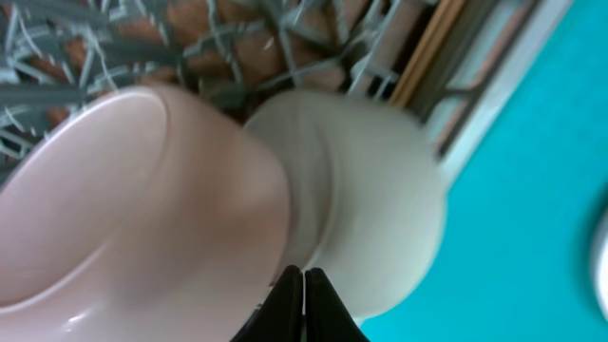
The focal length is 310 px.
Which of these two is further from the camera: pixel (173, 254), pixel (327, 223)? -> Pixel (327, 223)
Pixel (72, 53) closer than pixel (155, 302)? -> Nope
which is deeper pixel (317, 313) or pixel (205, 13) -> Pixel (205, 13)
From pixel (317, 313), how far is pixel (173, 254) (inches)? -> Approx. 2.0 in
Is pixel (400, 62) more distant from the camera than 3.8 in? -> Yep
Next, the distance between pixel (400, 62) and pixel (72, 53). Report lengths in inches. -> Approx. 8.7 in
